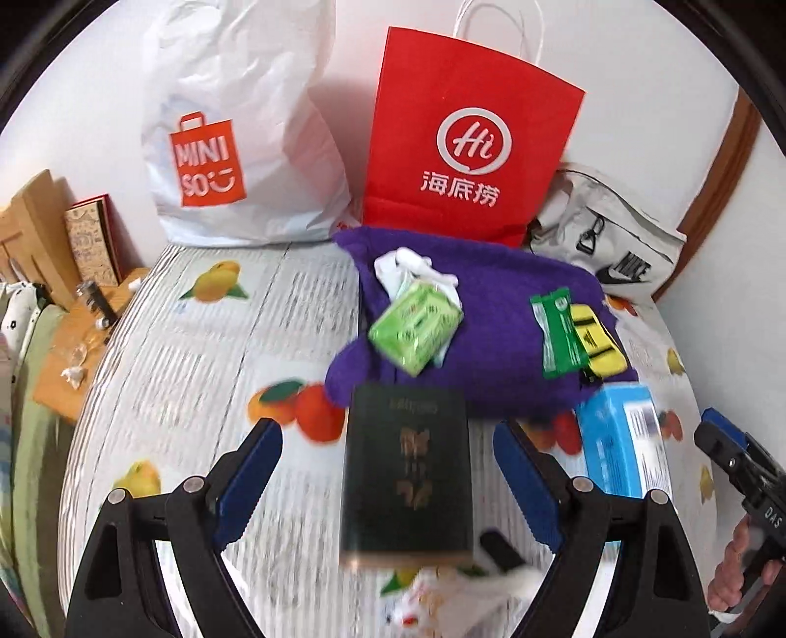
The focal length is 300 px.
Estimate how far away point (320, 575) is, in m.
0.165
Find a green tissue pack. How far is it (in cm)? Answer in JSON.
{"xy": [421, 320], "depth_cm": 25.0}
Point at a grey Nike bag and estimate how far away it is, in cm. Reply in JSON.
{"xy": [593, 225], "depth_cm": 34.4}
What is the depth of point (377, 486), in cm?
15.8
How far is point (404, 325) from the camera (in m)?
0.247
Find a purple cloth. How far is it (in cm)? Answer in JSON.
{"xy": [495, 353], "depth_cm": 30.0}
